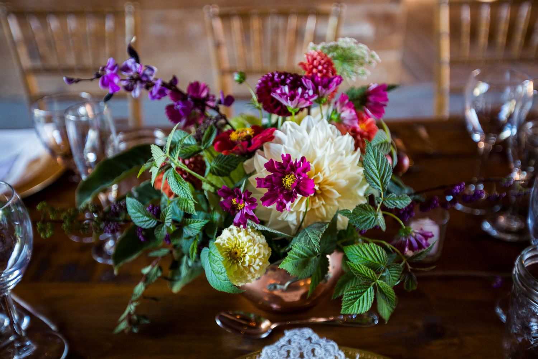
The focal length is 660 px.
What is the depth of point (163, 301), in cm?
76.1
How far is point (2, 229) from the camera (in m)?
0.666
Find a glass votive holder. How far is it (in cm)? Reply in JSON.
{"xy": [433, 226], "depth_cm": 79.2}
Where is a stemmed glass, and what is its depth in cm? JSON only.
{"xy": [91, 152], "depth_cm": 87.1}
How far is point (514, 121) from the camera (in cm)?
89.1
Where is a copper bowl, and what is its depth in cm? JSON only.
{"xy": [290, 288], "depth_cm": 69.6}
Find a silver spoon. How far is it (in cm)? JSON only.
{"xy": [266, 326], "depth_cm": 71.5}
